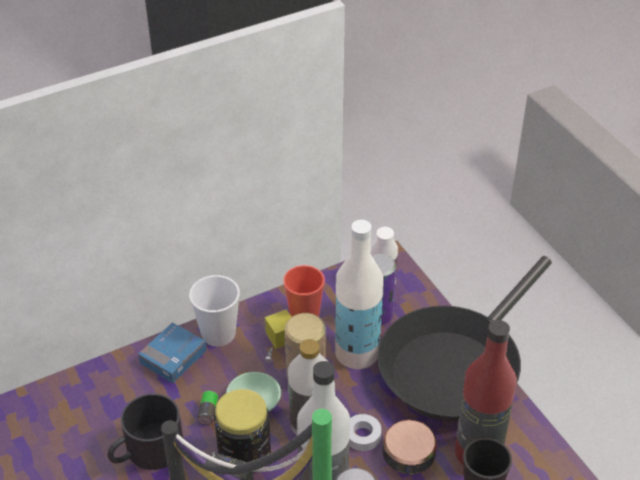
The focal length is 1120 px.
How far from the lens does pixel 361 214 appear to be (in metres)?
3.49

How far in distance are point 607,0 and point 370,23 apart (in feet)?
3.08

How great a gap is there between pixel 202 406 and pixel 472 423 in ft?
1.46

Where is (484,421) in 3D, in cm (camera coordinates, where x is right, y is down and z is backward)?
(24.6, 27.2, -168.0)

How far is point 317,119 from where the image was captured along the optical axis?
217.6 centimetres

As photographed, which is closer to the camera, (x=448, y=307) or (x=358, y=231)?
(x=358, y=231)

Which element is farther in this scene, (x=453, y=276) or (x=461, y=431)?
(x=453, y=276)

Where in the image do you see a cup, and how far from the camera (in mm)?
(304,289), 1992 mm

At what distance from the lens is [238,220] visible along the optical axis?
7.371 ft

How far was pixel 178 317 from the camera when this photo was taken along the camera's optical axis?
7.688ft

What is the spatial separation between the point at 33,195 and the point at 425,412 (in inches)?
30.43

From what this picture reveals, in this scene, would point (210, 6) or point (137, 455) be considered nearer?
point (137, 455)

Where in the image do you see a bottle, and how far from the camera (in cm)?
(358, 303), 180.4 cm

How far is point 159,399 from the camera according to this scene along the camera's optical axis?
1789 mm

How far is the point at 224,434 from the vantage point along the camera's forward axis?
66.92 inches

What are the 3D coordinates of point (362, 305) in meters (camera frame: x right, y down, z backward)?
(0.068, 0.106, -1.807)

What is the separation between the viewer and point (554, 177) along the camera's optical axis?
10.629ft

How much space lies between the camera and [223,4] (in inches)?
127.12

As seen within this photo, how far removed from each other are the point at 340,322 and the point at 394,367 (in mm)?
137
